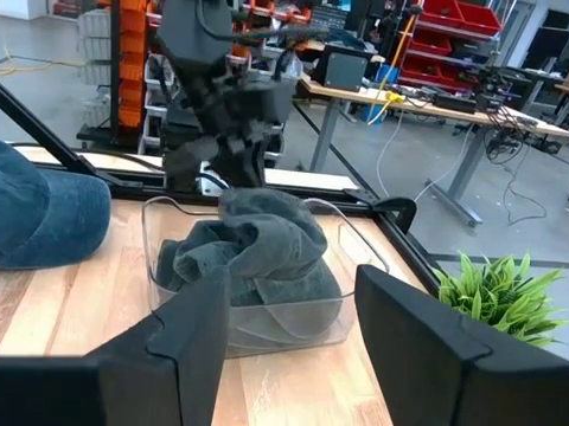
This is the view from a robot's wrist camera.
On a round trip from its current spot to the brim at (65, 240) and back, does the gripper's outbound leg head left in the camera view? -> yes
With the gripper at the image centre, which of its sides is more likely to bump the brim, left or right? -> left
